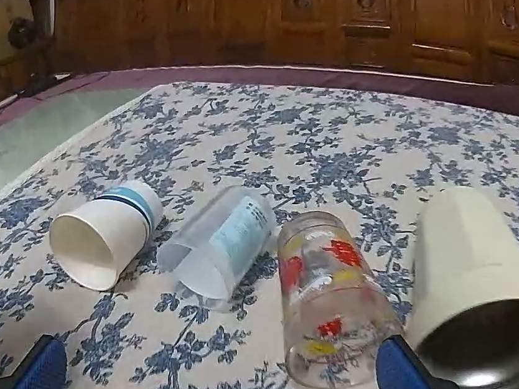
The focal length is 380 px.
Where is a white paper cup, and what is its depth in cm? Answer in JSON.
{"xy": [93, 239], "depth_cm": 29.0}
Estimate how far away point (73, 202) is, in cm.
41.7
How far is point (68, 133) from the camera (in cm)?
63.0
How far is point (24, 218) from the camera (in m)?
0.406
